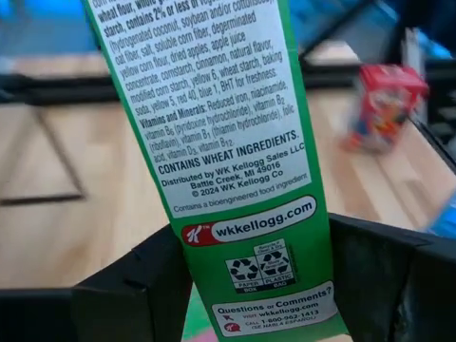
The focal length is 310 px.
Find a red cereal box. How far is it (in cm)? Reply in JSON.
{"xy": [391, 86], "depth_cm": 38.7}
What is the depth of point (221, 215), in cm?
8.0
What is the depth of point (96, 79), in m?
0.577
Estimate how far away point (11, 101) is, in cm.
53.4
